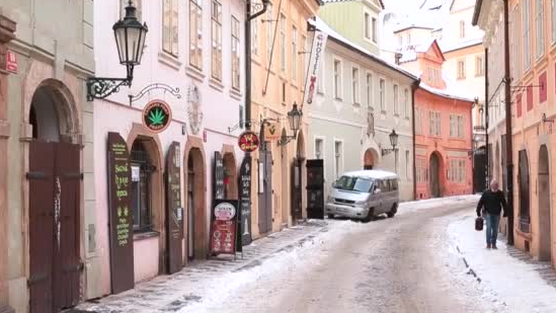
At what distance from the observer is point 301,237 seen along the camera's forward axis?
2062cm

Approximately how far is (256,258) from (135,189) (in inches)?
161

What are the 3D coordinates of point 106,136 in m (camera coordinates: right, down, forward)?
(-2.37, -0.28, 10.51)

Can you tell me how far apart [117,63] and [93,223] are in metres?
2.46

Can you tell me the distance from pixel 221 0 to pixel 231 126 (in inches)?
116

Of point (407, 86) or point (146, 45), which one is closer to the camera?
point (146, 45)

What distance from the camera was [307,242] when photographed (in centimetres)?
1921

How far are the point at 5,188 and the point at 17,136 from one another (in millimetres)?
637

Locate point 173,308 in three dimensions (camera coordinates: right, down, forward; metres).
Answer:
(-1.32, 1.92, 9.62)

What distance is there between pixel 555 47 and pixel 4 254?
371 inches

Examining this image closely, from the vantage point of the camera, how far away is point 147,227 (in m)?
12.5

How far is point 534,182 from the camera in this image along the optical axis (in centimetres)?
1526

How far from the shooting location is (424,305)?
10308 millimetres

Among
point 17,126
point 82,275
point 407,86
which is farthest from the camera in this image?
point 407,86

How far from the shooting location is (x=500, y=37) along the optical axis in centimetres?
2106

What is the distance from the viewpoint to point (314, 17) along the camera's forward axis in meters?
30.0

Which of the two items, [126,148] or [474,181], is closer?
[126,148]

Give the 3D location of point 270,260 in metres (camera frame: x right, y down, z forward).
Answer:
(-0.14, 2.07, 15.13)

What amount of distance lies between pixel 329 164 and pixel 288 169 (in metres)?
7.15

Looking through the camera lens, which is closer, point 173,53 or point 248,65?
point 173,53

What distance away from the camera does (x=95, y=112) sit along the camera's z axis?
33.4ft

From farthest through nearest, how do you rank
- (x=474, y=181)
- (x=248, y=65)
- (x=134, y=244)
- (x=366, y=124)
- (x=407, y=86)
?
(x=474, y=181)
(x=407, y=86)
(x=366, y=124)
(x=248, y=65)
(x=134, y=244)

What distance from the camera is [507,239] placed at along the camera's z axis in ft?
61.3
